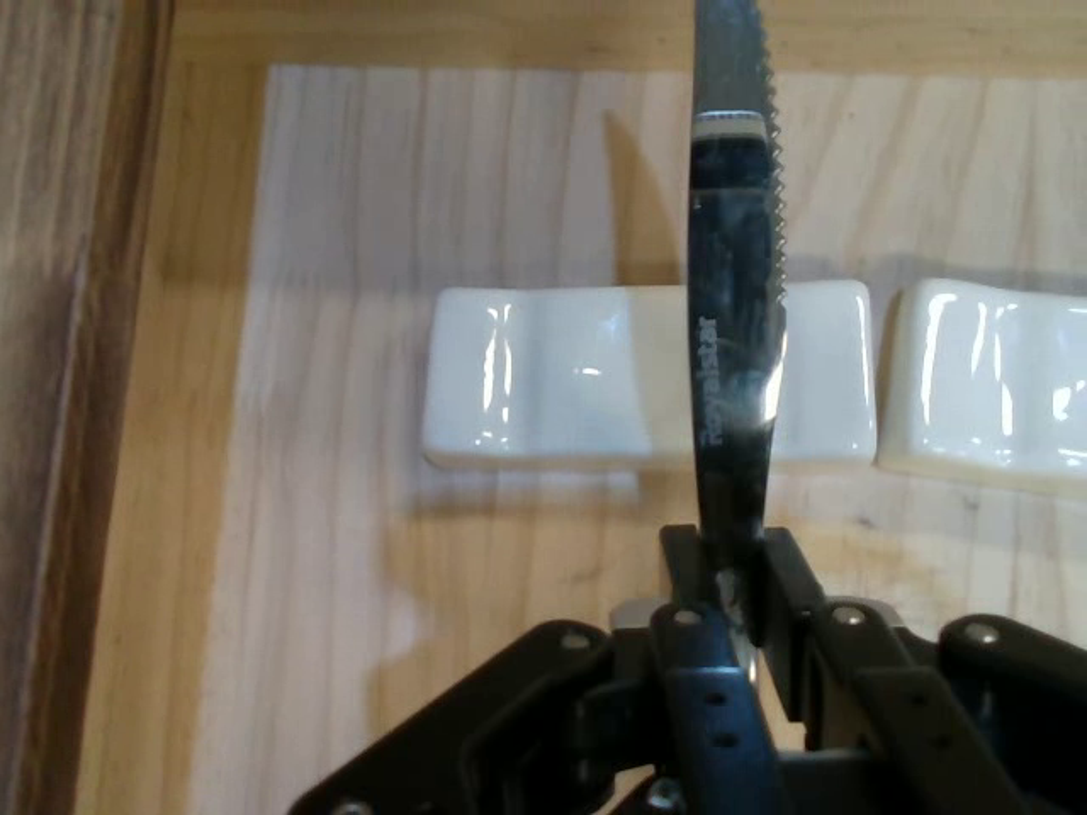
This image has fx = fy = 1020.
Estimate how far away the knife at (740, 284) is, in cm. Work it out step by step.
Real span ≈ 1.5 cm
Endpoints: (688, 284), (782, 284)
Span in pixels = 782 - 688 = 94 px
Depth = focal length × real span / span in pixels = 1020 × 1.5 / 94 = 16.3 cm
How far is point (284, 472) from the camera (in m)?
0.271
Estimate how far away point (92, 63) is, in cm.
17.0
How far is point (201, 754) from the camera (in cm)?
26.3
